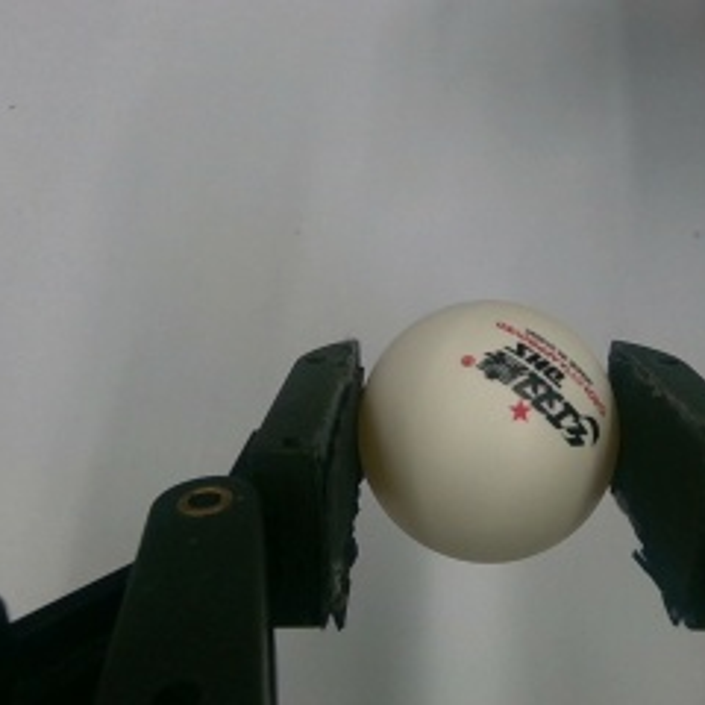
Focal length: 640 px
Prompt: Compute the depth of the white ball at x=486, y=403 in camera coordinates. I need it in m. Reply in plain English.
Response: Measured from the camera, the white ball at x=486, y=403 is 0.071 m away.

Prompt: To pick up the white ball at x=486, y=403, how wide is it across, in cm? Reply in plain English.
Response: The real-world width of the white ball at x=486, y=403 is close to 3.2 cm.

